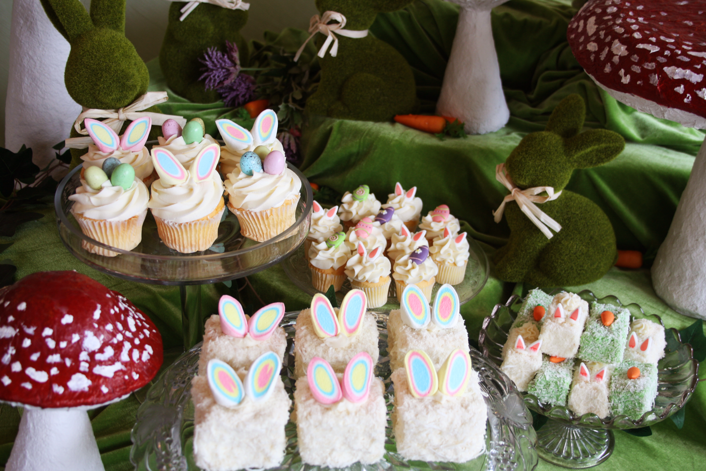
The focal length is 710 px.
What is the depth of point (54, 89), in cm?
89.8
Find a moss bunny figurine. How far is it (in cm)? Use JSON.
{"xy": [568, 209], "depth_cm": 82.1}
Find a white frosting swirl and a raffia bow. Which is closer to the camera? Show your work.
White frosting swirl: at (110, 201), depth: about 62.5 cm
Raffia bow: at (122, 117), depth: about 76.5 cm
Depths: 62.5 < 76.5
Closer: white frosting swirl
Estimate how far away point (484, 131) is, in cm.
96.3
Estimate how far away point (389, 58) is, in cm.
96.5
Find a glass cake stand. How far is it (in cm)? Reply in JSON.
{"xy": [178, 419], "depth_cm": 57.9}
